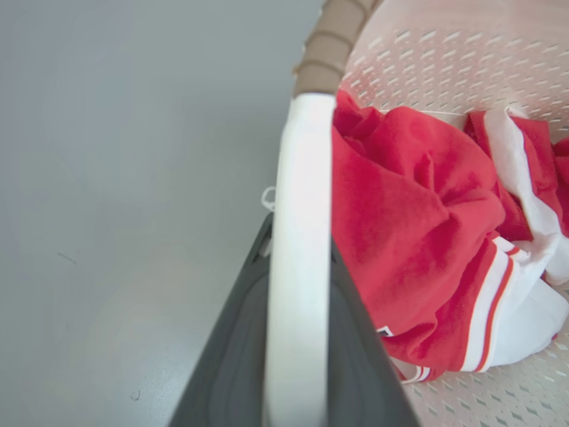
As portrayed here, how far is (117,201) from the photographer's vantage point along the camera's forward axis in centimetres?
33.5

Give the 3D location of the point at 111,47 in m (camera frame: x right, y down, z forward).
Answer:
(-0.210, -0.202, 0.335)

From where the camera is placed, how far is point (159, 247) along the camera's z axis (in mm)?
345

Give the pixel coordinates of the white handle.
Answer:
(300,237)

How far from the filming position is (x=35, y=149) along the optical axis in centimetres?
31.5

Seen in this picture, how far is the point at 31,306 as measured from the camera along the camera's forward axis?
0.30 metres

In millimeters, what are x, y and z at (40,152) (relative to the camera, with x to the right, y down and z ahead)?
(-278, -69, 316)

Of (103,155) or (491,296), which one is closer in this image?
(491,296)

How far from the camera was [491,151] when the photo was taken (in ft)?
0.65

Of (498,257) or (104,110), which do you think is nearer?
(498,257)

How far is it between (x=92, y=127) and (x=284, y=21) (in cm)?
28.3

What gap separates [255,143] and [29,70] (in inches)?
10.82

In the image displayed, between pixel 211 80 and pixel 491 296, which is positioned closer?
pixel 491 296

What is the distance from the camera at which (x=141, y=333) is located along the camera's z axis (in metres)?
0.33

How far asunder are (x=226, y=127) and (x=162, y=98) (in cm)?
8.5

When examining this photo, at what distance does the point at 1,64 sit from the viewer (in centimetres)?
30.7

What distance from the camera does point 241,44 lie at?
372mm

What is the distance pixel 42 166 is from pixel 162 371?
10.71 inches
